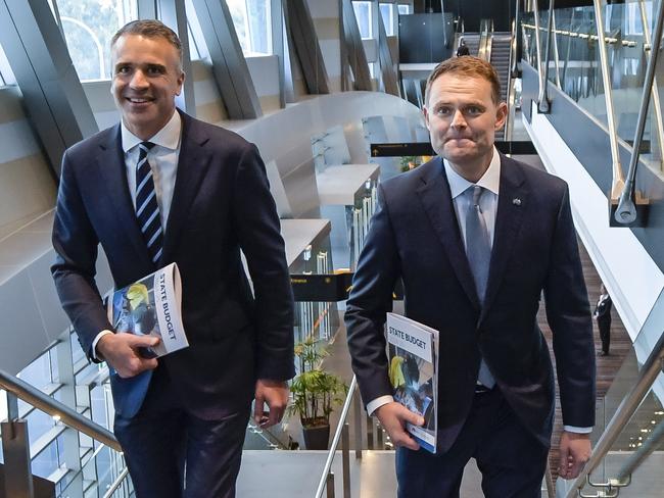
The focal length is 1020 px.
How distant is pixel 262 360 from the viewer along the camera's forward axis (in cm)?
273

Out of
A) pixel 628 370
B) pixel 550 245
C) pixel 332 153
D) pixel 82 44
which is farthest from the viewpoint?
pixel 332 153

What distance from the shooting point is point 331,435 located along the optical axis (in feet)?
50.2

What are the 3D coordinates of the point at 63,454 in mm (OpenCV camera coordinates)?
(-1262, 968, 4816)

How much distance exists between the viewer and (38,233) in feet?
29.1

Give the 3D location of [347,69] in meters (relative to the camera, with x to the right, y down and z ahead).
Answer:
(0.42, -4.80, 27.42)

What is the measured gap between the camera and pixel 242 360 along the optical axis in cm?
273

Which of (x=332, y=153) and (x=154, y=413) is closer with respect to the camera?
(x=154, y=413)

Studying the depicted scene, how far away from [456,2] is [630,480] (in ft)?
125

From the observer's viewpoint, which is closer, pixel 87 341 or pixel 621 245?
pixel 87 341

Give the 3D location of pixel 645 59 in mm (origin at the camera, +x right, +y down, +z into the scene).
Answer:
(1588, -961, 5191)

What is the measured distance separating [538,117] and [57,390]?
266 inches

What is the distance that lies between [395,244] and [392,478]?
4505 mm

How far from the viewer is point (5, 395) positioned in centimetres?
313

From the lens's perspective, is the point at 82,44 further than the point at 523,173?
Yes

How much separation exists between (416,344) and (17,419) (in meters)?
1.42

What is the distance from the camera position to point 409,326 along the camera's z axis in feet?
8.27

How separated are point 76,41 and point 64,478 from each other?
8235mm

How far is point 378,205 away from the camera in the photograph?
8.67ft

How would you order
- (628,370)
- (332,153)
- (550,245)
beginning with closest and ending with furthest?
(550,245), (628,370), (332,153)

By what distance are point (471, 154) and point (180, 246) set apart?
0.78m

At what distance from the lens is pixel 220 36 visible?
16312mm

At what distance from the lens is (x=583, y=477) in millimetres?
4730
